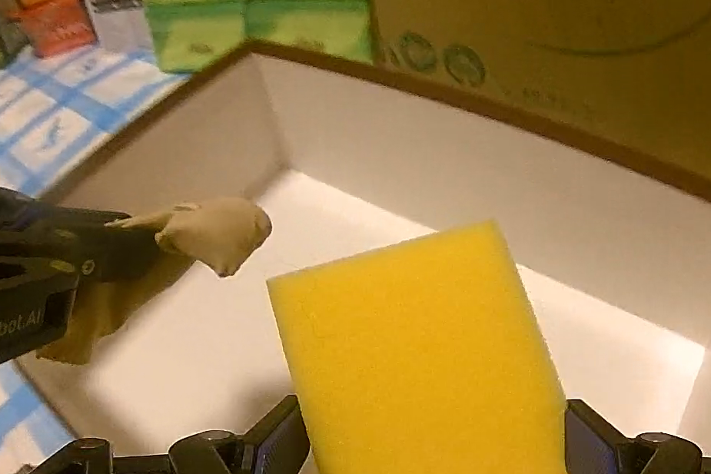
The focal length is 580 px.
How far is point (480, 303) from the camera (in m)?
0.143
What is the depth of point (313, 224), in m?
0.400
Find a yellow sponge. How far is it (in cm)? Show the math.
Location: (416, 352)
Edges: (315, 457), (560, 390)
Span in the image = √((560 - 315)² + (457 - 390)²) = 254 px
Real span ≈ 6.1 cm
Distance = focal length × real span / span in the image = 580 × 6.1 / 254 = 13.9 cm
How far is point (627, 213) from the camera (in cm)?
28.5
